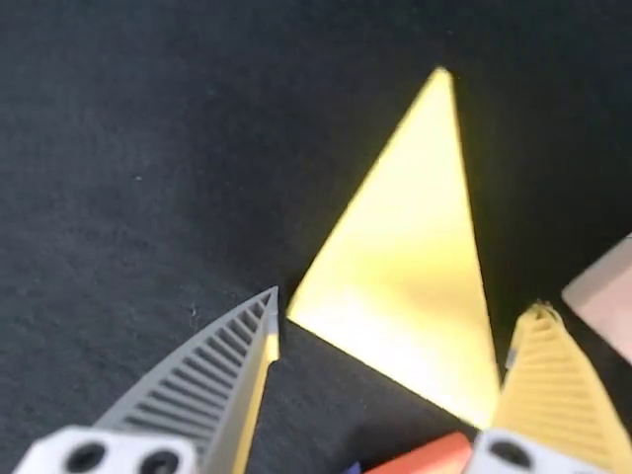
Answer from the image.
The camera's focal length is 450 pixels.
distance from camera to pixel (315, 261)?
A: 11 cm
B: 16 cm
A
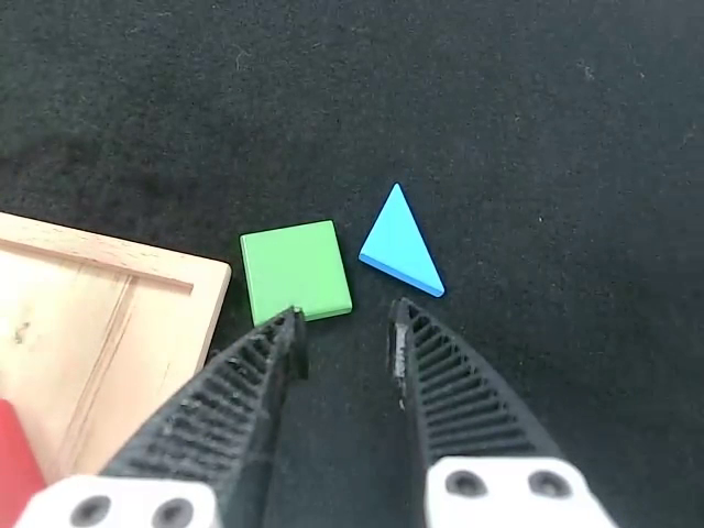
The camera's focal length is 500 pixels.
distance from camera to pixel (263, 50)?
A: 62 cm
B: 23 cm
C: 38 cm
B
